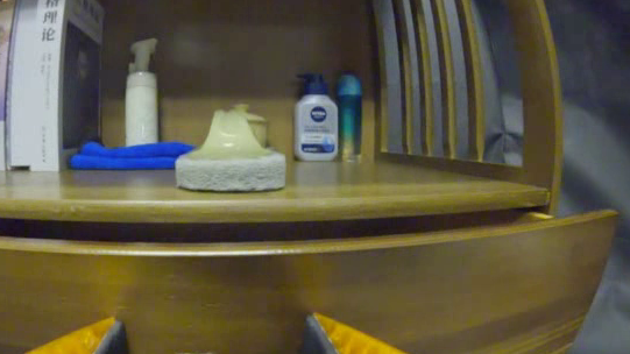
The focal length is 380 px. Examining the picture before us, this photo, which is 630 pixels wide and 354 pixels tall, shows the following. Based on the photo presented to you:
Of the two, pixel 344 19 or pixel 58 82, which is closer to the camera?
pixel 58 82

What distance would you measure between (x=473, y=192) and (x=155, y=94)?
1.359ft

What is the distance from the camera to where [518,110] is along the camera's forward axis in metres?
0.837

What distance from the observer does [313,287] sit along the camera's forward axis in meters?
0.147

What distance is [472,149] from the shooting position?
0.363 meters

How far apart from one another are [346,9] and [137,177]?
0.458 meters

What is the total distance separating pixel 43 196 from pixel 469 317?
25.5 centimetres

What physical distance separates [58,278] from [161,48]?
47.3cm

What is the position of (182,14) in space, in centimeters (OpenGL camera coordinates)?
(-18.5, 28.4, -48.9)

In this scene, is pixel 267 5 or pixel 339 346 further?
pixel 267 5

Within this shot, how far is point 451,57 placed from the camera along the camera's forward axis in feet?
1.262

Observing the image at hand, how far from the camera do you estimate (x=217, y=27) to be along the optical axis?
50.7cm

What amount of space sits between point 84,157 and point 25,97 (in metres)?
0.108

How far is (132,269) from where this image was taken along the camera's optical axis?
126mm

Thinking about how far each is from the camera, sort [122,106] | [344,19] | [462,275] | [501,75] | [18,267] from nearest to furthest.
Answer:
[18,267] < [462,275] < [122,106] < [344,19] < [501,75]

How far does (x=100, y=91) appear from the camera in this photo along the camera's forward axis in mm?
467

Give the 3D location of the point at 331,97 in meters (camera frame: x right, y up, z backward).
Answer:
(0.029, 0.139, -0.566)

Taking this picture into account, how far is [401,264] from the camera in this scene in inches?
6.17

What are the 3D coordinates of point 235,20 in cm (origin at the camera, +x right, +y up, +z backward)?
(-10.7, 27.3, -51.3)

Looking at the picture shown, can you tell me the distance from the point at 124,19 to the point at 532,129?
552 millimetres

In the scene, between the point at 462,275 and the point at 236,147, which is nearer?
the point at 462,275

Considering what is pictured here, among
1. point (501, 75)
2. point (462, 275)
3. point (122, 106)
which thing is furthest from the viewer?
point (501, 75)

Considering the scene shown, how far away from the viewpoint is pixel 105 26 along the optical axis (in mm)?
457
